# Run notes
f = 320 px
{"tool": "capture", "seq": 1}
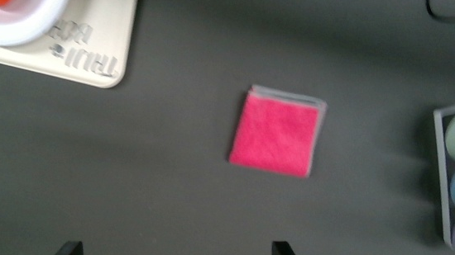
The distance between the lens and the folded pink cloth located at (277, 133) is 0.474m.
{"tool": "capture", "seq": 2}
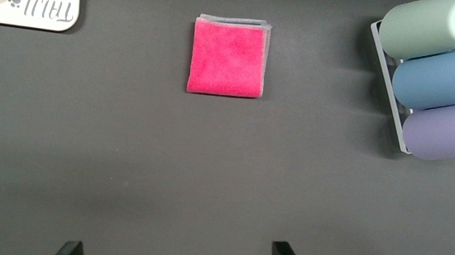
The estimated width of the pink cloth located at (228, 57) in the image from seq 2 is 0.119m.
